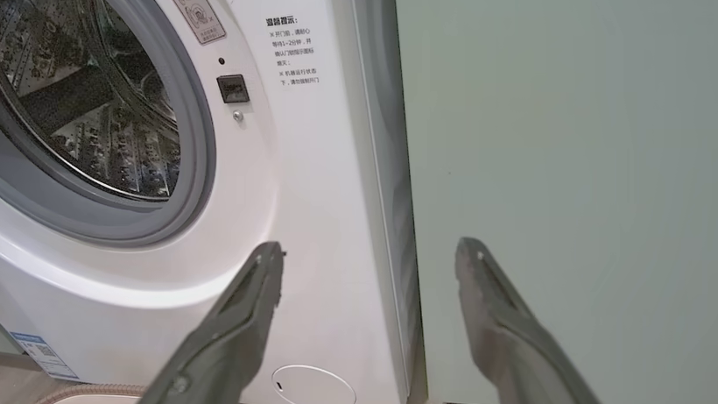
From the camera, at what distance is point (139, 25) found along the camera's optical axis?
32.2 cm

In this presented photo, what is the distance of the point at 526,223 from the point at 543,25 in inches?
6.20

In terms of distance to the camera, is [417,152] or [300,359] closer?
[417,152]

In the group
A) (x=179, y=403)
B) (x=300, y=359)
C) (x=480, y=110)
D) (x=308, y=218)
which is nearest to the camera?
(x=179, y=403)

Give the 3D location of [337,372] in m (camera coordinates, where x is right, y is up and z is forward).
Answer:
(-0.025, -0.207, 0.525)

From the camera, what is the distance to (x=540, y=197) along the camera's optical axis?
333 millimetres

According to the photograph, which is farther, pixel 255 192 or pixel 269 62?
pixel 255 192

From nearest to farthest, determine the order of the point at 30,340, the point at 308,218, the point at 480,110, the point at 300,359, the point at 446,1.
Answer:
1. the point at 446,1
2. the point at 480,110
3. the point at 308,218
4. the point at 300,359
5. the point at 30,340

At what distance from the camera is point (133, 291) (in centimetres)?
53.3

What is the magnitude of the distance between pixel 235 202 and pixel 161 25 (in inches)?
6.61

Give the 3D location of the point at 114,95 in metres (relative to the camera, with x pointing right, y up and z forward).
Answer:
(-0.416, 0.181, 0.721)

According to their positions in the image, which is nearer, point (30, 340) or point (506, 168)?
point (506, 168)

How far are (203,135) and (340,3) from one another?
177 mm

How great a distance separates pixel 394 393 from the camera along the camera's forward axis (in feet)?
1.736

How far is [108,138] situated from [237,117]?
0.466 m

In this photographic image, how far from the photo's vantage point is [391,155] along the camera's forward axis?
355mm

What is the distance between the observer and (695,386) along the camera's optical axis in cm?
43.1

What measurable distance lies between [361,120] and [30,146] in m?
0.451

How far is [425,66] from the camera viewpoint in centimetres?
28.9

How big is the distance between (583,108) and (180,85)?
0.308 metres

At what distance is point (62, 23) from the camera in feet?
2.103

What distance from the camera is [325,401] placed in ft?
1.882

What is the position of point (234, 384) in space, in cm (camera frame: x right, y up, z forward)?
(-2.2, -3.2, 7.6)
